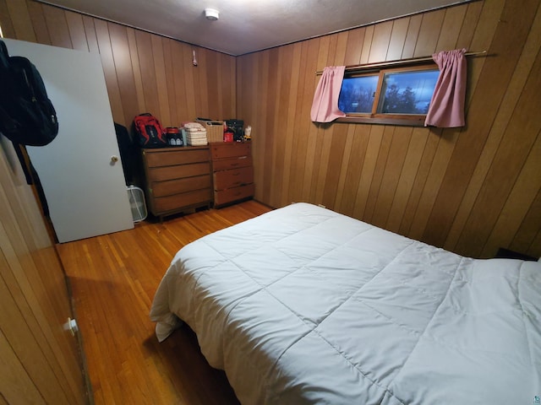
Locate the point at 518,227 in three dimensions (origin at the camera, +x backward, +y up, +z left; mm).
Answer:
(-1602, -188, -1867)

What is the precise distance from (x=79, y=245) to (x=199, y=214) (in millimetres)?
1367

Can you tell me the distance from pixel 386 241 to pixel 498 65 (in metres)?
1.50

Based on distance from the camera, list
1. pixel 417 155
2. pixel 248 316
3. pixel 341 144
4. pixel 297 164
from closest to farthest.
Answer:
pixel 248 316
pixel 417 155
pixel 341 144
pixel 297 164

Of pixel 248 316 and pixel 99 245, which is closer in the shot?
pixel 248 316

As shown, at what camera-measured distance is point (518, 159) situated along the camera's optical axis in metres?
1.54

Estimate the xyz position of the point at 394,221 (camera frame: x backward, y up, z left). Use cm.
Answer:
(-224, -20, -130)

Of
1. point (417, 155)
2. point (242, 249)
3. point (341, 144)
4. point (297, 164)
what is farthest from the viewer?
point (297, 164)

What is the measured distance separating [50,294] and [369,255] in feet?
5.37

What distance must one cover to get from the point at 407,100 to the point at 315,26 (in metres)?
1.19

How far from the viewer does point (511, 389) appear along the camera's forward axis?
1.99 feet

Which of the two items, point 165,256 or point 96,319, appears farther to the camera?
point 165,256

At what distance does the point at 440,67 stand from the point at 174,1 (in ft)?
7.58

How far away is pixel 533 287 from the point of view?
3.08 feet

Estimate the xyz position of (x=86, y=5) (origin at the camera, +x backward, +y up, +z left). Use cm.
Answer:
(-202, 188, 175)

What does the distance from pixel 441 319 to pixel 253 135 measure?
3.23 meters

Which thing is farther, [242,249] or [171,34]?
[171,34]

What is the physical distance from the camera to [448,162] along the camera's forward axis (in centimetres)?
183

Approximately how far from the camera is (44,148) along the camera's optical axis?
198 centimetres

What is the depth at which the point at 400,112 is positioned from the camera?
2084 millimetres

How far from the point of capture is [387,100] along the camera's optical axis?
2145 mm

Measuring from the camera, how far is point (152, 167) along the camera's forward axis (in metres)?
2.59

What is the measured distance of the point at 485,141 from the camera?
1.65 meters
